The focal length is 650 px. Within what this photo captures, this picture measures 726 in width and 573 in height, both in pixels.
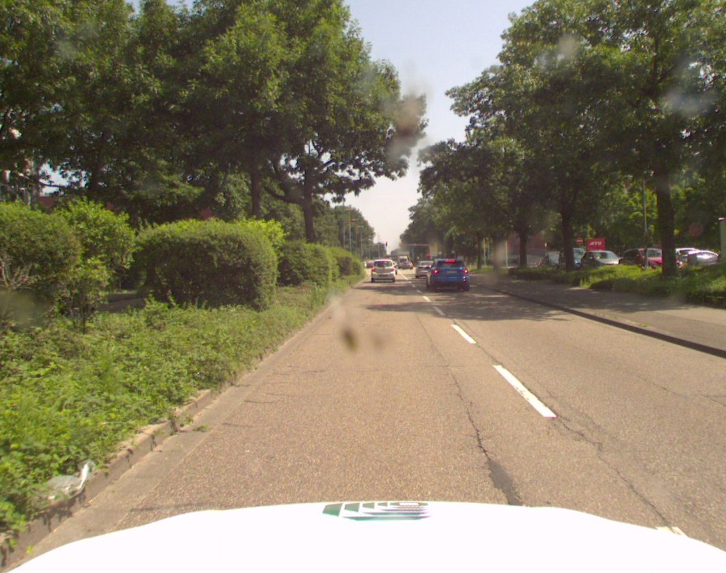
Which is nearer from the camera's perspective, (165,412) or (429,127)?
(165,412)

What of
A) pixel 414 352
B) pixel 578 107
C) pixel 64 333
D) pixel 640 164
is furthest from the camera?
pixel 640 164

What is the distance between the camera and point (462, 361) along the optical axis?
9620 millimetres

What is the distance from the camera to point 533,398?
7191 mm

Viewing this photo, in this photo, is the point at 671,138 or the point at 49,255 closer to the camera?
the point at 49,255

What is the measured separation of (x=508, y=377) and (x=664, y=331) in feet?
17.9

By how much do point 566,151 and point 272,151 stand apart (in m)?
12.9

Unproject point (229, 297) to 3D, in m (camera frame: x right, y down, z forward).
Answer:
(-2.68, 0.22, 13.03)

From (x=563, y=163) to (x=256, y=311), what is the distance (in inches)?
696

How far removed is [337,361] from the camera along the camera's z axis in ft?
32.2

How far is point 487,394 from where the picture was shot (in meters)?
7.24

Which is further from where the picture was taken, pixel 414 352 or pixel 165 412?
pixel 414 352

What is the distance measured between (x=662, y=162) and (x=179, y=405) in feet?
66.9

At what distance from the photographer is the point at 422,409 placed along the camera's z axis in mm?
6658

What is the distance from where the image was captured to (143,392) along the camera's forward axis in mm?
6375

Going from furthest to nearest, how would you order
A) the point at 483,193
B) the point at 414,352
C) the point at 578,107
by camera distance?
1. the point at 483,193
2. the point at 578,107
3. the point at 414,352

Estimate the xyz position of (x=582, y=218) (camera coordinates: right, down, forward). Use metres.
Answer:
(11.04, -3.40, 32.51)

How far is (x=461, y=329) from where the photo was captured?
14355 millimetres

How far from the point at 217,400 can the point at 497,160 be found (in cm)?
3183

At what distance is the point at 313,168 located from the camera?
3036 centimetres

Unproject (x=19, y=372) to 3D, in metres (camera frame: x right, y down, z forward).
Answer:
(-3.69, 0.91, 7.02)

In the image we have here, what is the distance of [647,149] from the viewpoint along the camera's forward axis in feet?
69.2

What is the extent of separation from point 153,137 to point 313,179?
30.9 feet
